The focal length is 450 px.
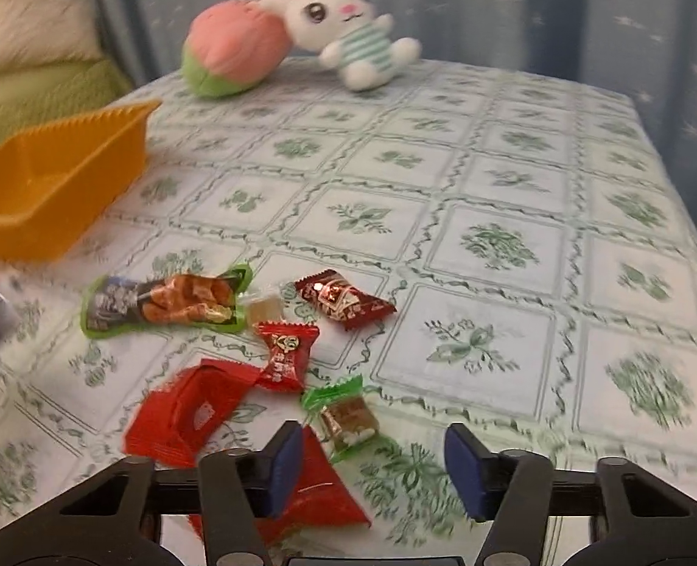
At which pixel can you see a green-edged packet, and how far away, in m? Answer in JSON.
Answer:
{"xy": [167, 302], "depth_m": 0.247}

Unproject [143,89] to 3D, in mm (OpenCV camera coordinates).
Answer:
(-371, -356, 713)

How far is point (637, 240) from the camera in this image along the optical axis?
0.28 metres

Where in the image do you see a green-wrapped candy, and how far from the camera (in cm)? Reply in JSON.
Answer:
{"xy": [347, 417], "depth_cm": 18.8}

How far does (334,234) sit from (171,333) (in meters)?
0.13

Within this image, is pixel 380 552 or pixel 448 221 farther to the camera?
pixel 448 221

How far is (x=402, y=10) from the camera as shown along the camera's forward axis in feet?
2.37

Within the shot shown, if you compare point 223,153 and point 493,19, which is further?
point 493,19

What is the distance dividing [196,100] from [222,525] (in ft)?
2.10

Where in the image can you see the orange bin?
(39, 195)

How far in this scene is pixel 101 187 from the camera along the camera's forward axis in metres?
0.37

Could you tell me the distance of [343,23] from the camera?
0.49 m

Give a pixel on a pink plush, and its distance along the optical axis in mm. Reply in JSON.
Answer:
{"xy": [237, 48], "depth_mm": 478}

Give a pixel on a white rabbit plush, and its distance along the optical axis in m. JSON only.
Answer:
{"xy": [349, 33], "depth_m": 0.498}

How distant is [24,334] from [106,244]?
0.10 m

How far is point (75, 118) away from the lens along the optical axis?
0.44 m

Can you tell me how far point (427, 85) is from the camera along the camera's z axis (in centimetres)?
54.3

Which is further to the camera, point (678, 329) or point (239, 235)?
point (239, 235)

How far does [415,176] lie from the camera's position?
1.182 feet

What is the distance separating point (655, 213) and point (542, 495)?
1.066ft

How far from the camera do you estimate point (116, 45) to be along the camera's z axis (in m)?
1.25

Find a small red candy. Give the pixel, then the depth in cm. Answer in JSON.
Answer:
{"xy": [286, 356], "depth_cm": 21.2}

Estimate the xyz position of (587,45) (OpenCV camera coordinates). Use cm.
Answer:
(36.7, -38.6, 57.6)
